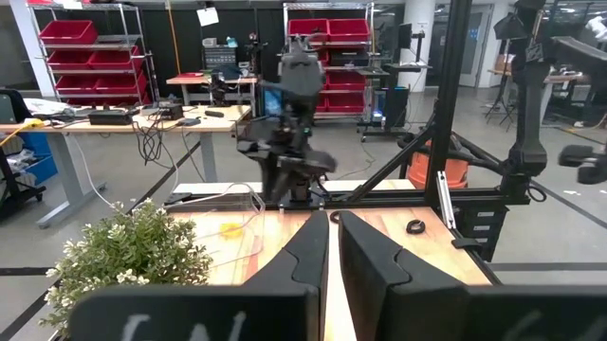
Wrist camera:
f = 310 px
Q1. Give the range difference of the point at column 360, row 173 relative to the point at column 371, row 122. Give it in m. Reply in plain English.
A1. I'd say -1.26 meters.

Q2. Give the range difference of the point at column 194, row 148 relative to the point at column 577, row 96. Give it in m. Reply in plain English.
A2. I'd say -0.88 meters.

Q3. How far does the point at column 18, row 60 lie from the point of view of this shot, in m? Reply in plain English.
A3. The depth is 4.39 meters.

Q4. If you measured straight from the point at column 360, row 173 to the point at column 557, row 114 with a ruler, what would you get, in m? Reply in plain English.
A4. My estimate is 3.79 meters.

